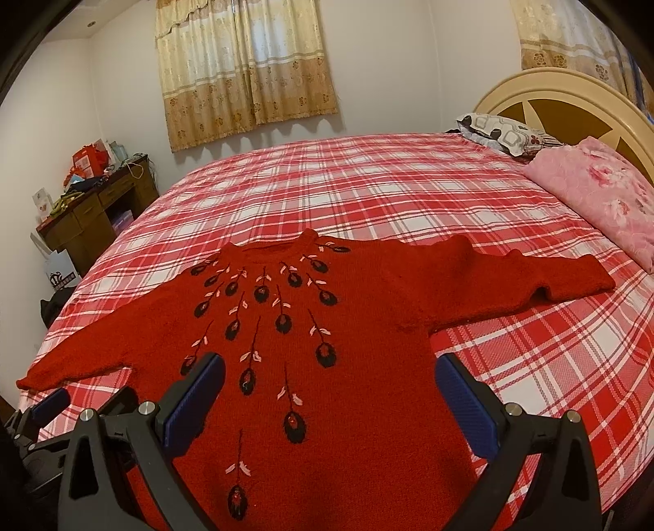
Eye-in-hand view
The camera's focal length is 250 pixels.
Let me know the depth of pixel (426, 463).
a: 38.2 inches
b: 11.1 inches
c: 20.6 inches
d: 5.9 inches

d

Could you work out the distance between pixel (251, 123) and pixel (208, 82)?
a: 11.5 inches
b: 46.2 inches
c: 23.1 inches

c

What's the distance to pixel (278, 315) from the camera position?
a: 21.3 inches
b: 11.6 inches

b

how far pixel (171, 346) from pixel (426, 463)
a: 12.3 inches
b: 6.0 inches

a

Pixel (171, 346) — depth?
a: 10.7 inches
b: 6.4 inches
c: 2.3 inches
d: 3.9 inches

a

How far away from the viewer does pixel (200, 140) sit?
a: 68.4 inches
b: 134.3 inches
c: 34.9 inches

a

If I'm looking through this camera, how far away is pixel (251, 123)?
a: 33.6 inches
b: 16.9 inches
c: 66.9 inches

c

